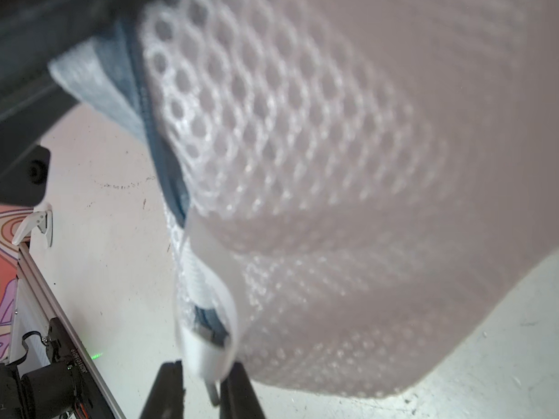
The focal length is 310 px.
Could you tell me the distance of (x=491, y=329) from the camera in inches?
6.58

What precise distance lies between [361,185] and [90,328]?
445 mm

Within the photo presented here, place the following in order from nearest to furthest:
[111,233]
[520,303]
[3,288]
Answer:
[520,303] < [111,233] < [3,288]

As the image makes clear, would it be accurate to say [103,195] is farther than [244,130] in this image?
Yes

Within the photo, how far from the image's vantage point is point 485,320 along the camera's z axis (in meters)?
0.168

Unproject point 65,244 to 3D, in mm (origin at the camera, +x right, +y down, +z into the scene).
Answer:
(-331, 51, 412)

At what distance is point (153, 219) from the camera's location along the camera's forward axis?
29.4 cm

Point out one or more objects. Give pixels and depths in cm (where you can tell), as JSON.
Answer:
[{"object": "white tabletop", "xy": [111, 264], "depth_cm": 33.9}, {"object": "white honeycomb-mesh cloth laundry bag", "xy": [305, 123]}]

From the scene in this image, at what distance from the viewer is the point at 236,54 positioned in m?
0.042

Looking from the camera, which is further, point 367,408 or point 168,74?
point 367,408

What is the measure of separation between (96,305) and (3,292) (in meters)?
0.371

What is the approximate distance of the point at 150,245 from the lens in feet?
0.978

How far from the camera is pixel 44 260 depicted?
1.510 feet

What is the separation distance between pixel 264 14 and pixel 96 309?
0.428m

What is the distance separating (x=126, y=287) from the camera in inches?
12.75

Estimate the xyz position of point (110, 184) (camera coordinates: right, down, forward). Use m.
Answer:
(-0.206, -0.029, 0.337)

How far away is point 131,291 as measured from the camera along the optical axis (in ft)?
1.040

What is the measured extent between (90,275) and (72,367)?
127 millimetres
